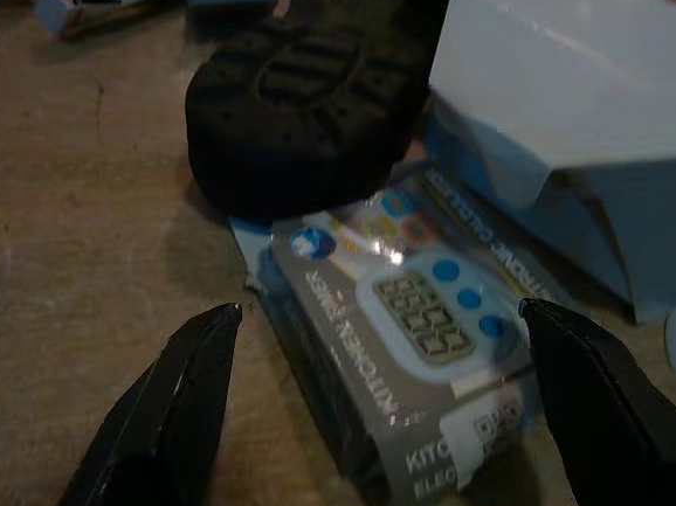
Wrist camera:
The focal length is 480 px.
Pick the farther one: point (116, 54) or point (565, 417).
Point (116, 54)
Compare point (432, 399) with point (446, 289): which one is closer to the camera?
Point (432, 399)
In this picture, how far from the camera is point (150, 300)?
14.0 cm
